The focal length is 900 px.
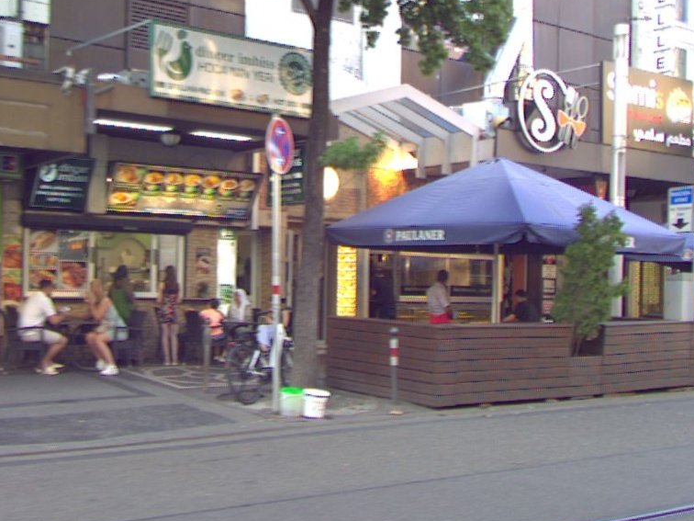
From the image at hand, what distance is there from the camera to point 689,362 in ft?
49.6

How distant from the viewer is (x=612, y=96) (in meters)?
17.3

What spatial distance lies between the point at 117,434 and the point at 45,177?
5718 mm

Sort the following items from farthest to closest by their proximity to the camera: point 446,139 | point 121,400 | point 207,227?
point 446,139, point 207,227, point 121,400

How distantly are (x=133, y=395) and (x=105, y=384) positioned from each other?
804 millimetres

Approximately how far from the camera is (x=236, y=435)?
868 centimetres

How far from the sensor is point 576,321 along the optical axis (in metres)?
13.1

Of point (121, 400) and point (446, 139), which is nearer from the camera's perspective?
point (121, 400)

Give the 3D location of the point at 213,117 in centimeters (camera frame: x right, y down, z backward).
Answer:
(-189, -194, -1261)

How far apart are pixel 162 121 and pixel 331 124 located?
2635 mm

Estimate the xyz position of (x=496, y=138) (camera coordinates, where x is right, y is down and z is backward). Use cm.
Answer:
(248, -202, -1638)

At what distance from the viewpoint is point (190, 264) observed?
15.3 metres

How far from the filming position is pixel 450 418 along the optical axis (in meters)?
10.3

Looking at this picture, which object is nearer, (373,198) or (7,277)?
(7,277)

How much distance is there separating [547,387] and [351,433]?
180 inches

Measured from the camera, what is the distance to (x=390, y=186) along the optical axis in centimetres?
1793

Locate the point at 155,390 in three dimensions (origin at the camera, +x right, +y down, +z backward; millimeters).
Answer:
(-2357, 1540, -10872)

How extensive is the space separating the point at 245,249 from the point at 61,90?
624 cm

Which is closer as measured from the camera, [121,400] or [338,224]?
[121,400]

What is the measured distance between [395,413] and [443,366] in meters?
1.25

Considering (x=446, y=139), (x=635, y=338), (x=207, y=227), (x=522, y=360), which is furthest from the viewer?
(x=446, y=139)

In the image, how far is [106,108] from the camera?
1204 centimetres

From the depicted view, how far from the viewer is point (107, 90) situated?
37.4ft
